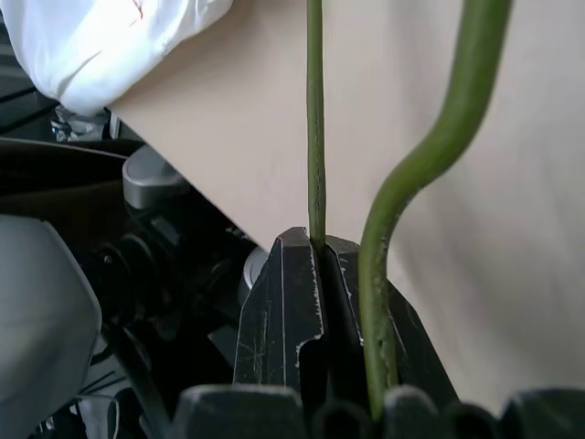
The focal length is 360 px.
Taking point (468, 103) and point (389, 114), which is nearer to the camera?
point (468, 103)

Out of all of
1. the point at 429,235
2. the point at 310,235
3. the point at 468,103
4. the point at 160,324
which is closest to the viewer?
the point at 468,103

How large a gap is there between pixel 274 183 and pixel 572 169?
10.7 cm

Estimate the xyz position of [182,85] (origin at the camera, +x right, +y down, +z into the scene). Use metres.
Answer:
(-0.057, -0.071, 0.192)

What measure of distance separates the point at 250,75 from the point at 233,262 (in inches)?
8.95

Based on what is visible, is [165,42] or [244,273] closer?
[165,42]

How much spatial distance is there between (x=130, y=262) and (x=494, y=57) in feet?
1.02

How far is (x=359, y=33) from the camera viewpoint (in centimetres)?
12.7

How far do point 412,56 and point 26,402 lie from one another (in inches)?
10.12

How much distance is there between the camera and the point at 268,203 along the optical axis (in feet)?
0.56

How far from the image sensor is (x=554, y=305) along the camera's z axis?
0.342ft

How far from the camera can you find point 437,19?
0.11 m

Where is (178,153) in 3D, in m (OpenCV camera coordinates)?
(-0.064, -0.037, 0.207)

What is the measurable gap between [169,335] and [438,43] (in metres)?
0.29

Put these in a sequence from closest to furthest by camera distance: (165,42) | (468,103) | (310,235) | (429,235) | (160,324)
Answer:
(468,103) < (310,235) < (429,235) < (165,42) < (160,324)

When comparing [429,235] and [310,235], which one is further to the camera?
[429,235]

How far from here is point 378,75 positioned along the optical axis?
0.411 feet

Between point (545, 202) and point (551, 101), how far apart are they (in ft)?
0.09

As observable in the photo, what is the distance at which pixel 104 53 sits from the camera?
223 mm

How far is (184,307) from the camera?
321 millimetres

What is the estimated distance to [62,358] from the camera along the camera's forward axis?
0.721 ft

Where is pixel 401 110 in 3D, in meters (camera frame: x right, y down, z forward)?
(0.039, -0.037, 0.123)

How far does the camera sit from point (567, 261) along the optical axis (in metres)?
0.10
